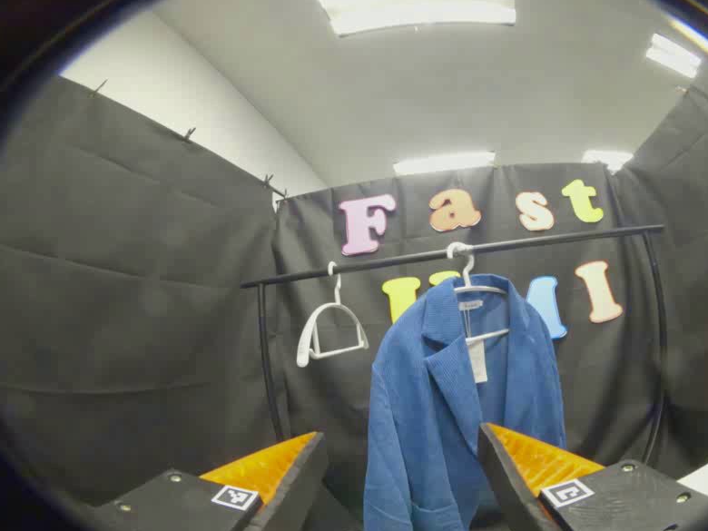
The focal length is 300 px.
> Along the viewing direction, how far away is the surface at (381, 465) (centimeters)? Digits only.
32.9
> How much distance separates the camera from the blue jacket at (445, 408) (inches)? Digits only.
14.7
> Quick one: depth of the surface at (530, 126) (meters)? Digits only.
1.990
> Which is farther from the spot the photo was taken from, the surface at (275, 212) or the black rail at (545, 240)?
surface at (275, 212)
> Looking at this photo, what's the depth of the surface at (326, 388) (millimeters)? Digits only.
1097
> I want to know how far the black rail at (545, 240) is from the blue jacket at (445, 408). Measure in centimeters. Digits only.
40.2
